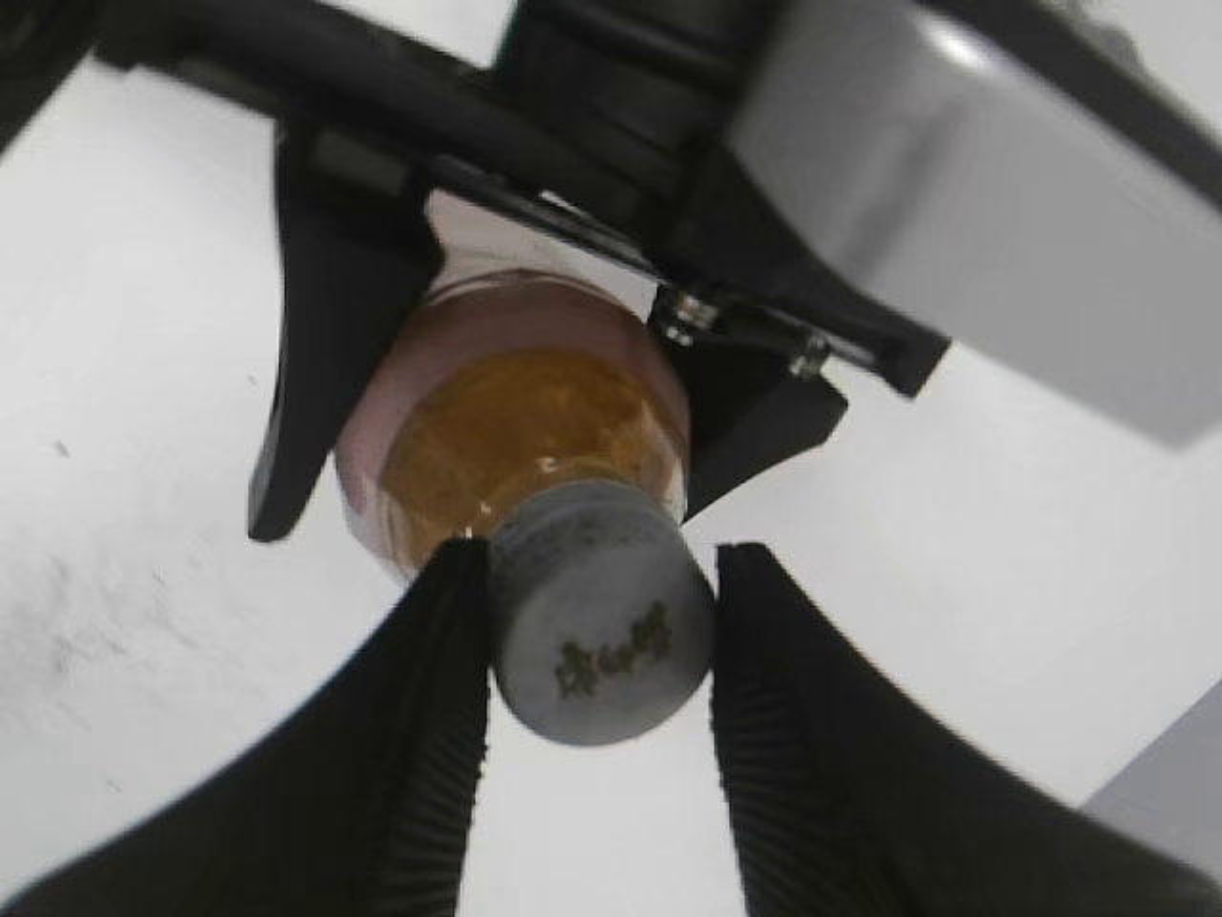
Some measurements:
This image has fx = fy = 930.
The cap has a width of 25 millimetres.
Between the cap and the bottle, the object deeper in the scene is the bottle.
